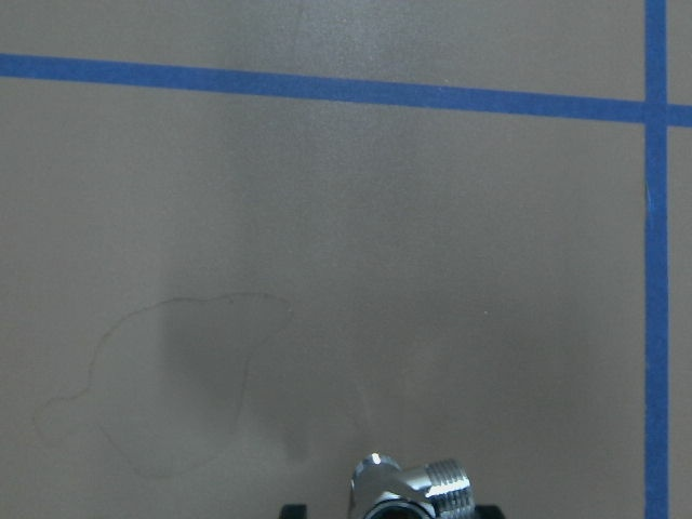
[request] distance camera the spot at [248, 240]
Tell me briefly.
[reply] 8.2 inches, roughly.
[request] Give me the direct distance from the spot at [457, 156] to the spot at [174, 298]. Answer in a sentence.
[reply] It's about 5.3 inches.
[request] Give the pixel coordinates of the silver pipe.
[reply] [409, 488]
